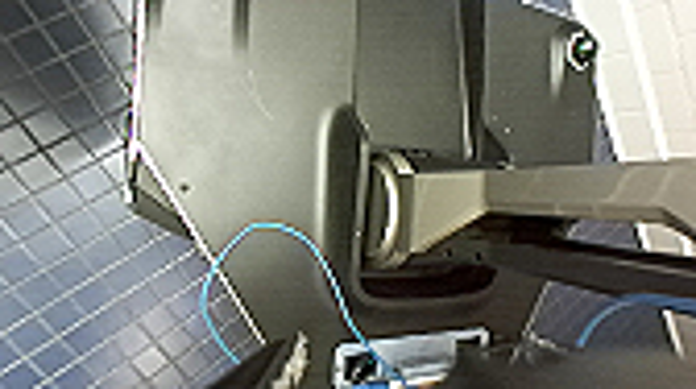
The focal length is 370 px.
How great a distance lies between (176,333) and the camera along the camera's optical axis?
66.7 centimetres

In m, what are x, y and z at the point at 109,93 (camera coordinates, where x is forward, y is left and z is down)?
(0.585, 0.369, -0.177)

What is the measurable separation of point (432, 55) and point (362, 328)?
37.8cm

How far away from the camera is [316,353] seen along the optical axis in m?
0.42

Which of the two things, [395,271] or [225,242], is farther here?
[395,271]

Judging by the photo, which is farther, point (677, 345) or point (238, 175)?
point (677, 345)

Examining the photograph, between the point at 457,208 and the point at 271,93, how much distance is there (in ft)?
0.76

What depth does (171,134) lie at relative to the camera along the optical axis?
35.9 centimetres

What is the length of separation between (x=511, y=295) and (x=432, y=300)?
15.2 cm

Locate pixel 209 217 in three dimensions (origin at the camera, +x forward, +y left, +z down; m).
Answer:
(0.370, 0.133, 0.013)

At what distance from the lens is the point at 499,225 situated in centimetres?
30.2

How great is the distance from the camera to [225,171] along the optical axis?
0.38 m

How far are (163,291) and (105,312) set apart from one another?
9.3cm

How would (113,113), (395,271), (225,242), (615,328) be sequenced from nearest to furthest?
(225,242) < (395,271) < (113,113) < (615,328)

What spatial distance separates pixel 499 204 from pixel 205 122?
0.929 feet

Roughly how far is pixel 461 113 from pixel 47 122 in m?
0.62

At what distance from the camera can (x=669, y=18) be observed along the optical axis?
76.0 cm

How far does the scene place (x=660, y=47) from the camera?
0.79 m

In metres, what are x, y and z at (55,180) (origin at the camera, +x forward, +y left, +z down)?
(0.573, 0.446, -0.038)

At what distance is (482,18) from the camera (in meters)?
0.51

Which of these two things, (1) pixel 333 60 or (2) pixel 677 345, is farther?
(2) pixel 677 345

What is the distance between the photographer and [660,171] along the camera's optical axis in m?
0.18

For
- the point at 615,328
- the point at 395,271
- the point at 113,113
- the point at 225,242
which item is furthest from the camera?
the point at 615,328
